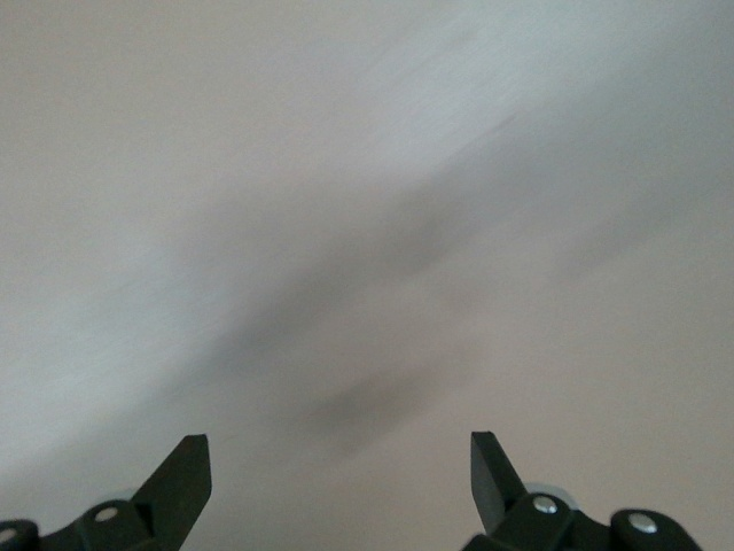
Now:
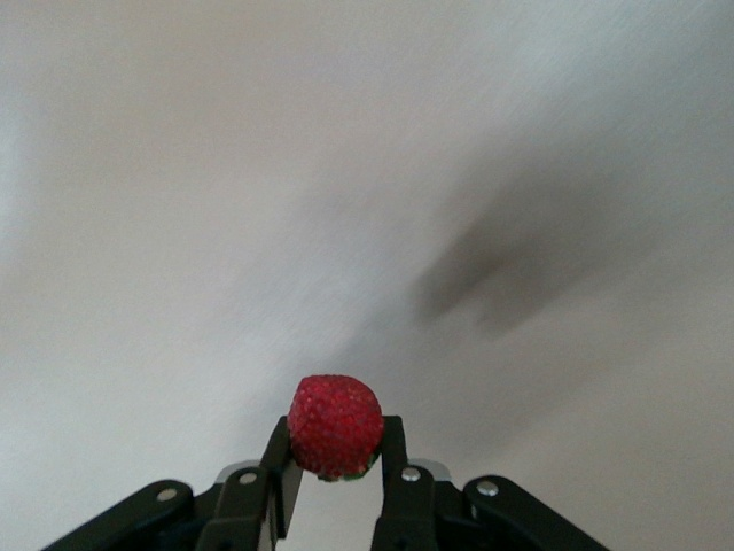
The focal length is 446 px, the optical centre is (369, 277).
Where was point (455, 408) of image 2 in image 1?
[212, 492]
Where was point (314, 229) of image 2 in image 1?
[116, 355]
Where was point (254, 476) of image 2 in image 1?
on the gripper
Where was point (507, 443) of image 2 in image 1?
[246, 518]
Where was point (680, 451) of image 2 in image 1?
[353, 524]
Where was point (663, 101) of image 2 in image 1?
[345, 320]
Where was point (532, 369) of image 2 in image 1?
[266, 468]
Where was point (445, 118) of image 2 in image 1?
[219, 302]
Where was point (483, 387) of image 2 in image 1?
[232, 478]
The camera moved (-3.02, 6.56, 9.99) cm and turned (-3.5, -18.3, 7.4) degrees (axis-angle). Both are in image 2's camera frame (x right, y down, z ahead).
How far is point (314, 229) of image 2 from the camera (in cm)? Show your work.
Same point in image 1: (116, 355)
Lens distortion: small
Without the rotation = (116, 355) rotated by (3.5, 18.3, -7.4) degrees = (290, 340)
Shift in y = 340 - 229 = 111 px
Pixels from centre = 340 - 277 = 63 px
Depth = (focal length × move down - pixels from centre × move ahead) / shift = (446 × 6.56 - 63 × 9.99) / 111 = (2925.76 - 629.37) / 111 = 2296.39 / 111 = 20.7 cm
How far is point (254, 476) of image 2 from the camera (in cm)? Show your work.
Same point in image 1: it moves with the camera, so can't triangulate
Depth by eye ≈ 11.6 cm
